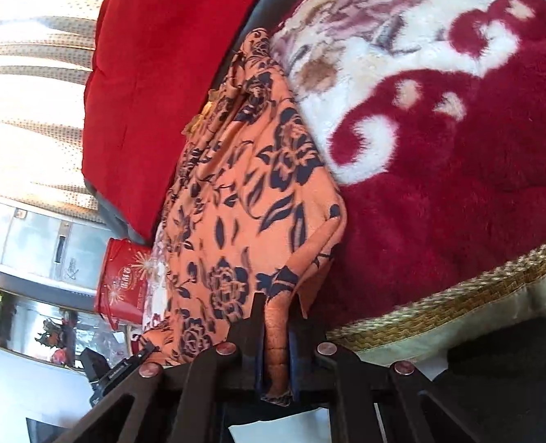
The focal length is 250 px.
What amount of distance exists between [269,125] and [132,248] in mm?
859

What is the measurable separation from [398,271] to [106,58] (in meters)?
0.887

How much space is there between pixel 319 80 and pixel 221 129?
18.1cm

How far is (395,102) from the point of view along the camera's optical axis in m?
0.117

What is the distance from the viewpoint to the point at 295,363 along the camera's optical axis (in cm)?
7.1

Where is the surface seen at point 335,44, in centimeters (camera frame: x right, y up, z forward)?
(5.0, 14.3, 16.1)

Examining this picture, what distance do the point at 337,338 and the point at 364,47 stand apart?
0.196 m

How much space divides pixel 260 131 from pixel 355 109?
0.103 metres

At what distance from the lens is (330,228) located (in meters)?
0.124

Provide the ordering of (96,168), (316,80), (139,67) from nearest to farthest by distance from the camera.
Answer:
(316,80), (139,67), (96,168)

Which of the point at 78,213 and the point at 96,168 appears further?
the point at 78,213

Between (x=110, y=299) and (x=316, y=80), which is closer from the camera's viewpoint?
(x=316, y=80)

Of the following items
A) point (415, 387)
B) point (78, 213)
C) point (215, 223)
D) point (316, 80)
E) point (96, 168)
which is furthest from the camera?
point (78, 213)

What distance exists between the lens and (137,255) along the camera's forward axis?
85.2 centimetres

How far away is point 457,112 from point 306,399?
134 mm

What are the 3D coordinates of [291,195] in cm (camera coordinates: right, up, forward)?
(1.3, 1.8, 16.7)

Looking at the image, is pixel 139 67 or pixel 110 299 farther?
pixel 110 299

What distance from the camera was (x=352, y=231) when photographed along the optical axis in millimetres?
135

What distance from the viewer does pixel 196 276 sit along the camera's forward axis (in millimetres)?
283

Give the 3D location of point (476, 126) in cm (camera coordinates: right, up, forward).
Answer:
(9.2, 4.4, 8.0)

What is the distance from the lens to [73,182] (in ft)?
3.666

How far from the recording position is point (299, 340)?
0.082 metres

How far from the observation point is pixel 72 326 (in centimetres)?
125.3
